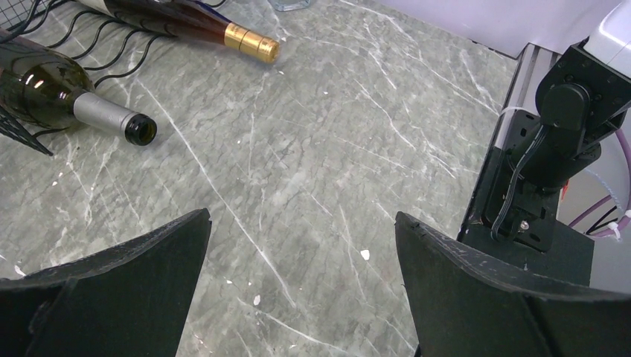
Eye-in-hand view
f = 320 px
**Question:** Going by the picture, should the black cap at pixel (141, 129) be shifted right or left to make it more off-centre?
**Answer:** left

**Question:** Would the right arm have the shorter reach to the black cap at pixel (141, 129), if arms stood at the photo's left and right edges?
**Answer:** no

